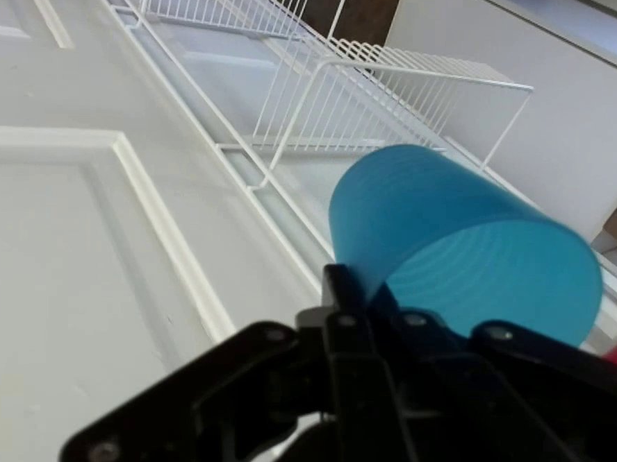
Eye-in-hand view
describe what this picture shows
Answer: A black gripper holds a blue cup tipped on its side, in front of a white paneled surface with white wire racks on it.
Estimate depth: point 228,118. Use mm. Number only.
Answer: 514
How do point 159,233 and point 149,363 compare, which is closer to the camera?
Answer: point 149,363
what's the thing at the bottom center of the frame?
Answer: It's a black mechanical gripper, blurry and close to the camera.
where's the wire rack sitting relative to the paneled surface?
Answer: The white wire rack is mounted on or resting against the white paneled surface, which looks like a door.
Let me know the depth of the blue cup near 424,187. Use mm. Number only.
Answer: 160
Roughly how far is point 484,120 from the blue cup near 424,187 in the actual scene in mm? Number only.
Answer: 1185
